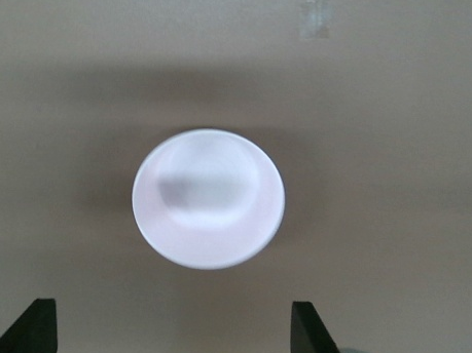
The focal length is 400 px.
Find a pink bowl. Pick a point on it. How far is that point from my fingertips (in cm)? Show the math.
Where the fingertips would meet: at (175, 308), depth ≈ 16.4 cm
Pink bowl: at (209, 199), depth ≈ 36.5 cm
Ahead = object depth − fingertip depth = 36.5 − 16.4 = 20.1 cm
Right of the fingertips ≈ 1.8 cm
Down from the fingertips ≈ -2.5 cm
Straight-line distance = √(ahead² + right² + down²) = √(20.1² + 1.8² + (-2.5)²) = 20.3 cm
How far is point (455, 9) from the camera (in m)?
0.313
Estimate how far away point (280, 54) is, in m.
0.323
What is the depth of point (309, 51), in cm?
32.3
